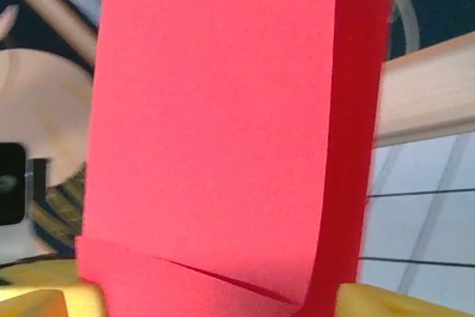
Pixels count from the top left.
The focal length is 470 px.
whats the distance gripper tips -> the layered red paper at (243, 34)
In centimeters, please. 7.0 cm
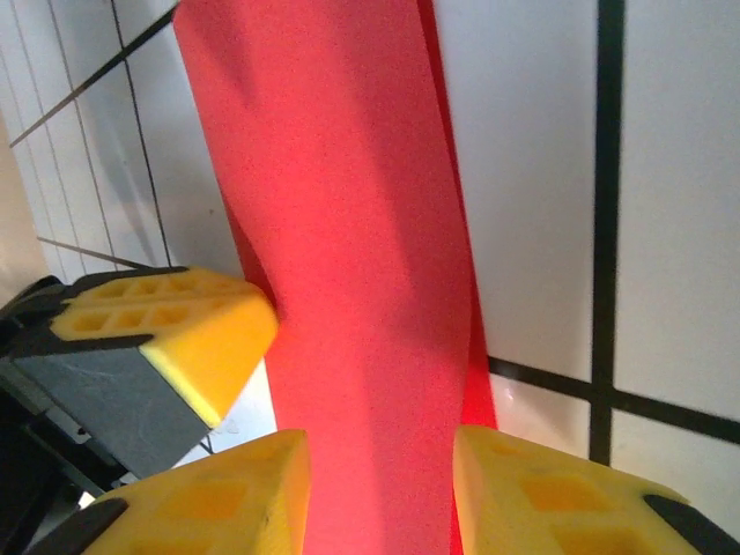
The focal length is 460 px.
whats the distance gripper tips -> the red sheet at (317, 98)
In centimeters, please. 8.4 cm
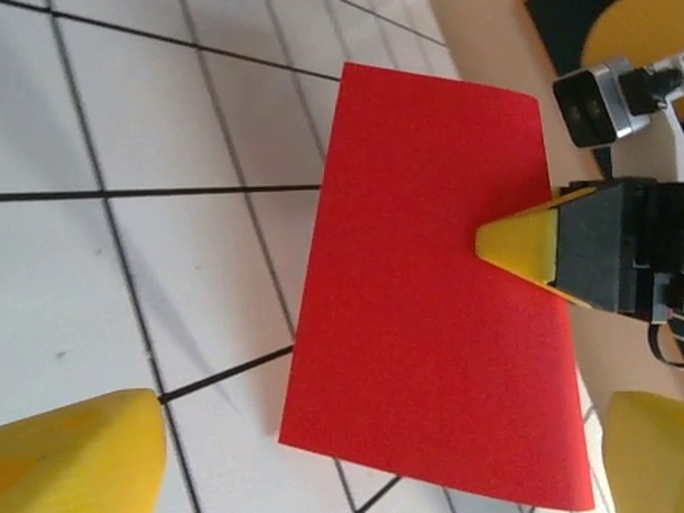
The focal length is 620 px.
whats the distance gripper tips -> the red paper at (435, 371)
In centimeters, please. 19.6 cm
